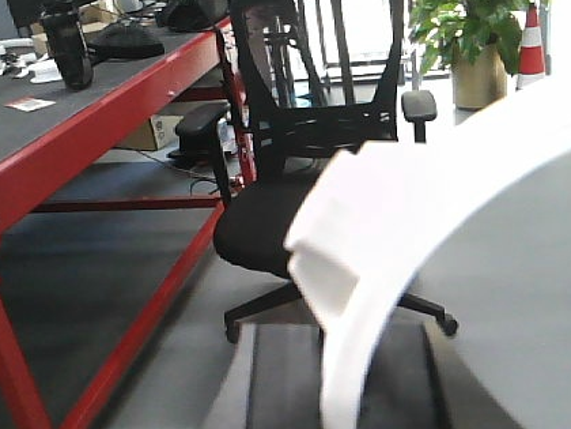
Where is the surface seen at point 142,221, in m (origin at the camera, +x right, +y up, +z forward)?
(-0.571, -0.026, 2.763)

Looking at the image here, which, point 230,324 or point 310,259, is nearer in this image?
point 310,259

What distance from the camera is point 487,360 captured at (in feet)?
5.546

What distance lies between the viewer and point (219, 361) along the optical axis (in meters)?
1.872

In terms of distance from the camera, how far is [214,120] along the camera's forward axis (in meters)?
1.692

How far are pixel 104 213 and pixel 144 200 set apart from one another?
0.369 meters

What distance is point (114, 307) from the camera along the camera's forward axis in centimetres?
221.3

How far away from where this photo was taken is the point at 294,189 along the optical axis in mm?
1820

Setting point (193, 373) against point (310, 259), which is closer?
point (310, 259)

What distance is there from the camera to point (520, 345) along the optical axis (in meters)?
1.716

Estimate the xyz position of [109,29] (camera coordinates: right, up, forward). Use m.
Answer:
(-0.502, 0.531, 1.970)

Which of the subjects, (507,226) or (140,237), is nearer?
(507,226)

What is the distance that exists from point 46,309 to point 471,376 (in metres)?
2.326

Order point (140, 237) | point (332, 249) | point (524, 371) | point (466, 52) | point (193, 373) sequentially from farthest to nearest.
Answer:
point (466, 52) > point (140, 237) > point (193, 373) > point (524, 371) > point (332, 249)

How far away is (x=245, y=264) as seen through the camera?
1600 mm

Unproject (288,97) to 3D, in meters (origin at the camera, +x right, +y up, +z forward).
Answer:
(0.009, 0.344, 1.980)

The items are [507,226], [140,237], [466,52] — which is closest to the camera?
[507,226]

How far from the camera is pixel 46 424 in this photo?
131.2 centimetres

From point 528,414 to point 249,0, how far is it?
1.257 metres

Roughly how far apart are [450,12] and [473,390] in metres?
3.329

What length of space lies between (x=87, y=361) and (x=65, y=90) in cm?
77.4

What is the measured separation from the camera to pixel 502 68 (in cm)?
316.9

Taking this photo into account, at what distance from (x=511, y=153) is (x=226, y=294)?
6.920ft
